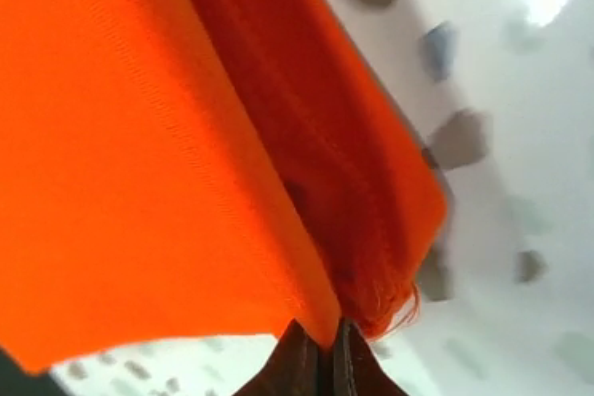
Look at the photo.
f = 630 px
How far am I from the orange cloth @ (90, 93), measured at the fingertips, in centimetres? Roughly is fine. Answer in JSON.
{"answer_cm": 9}

